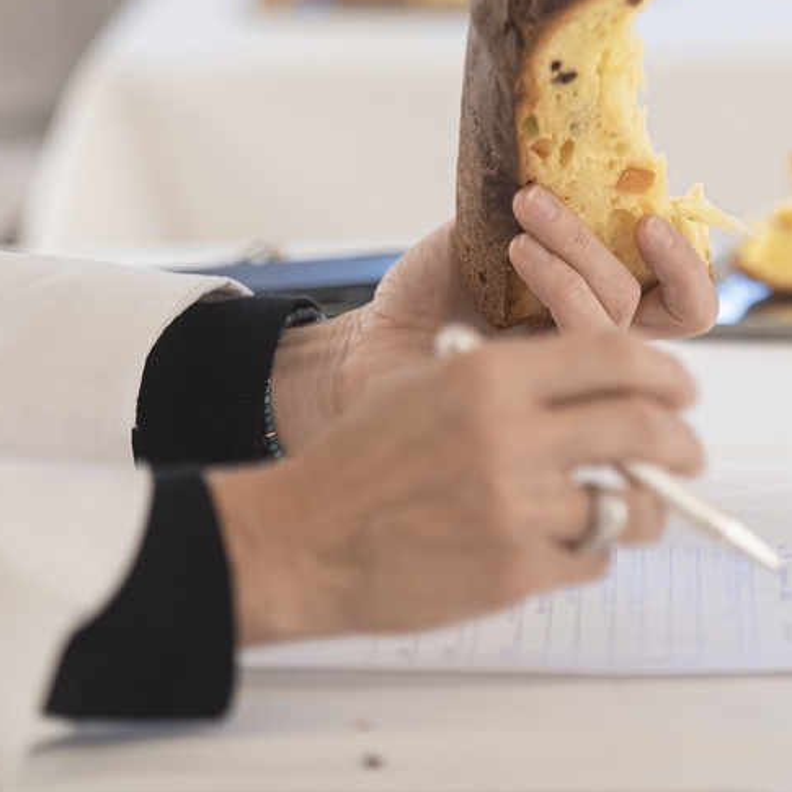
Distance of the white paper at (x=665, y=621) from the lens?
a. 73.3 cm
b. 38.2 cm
a.

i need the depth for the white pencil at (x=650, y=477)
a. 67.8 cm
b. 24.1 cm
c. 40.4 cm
a.

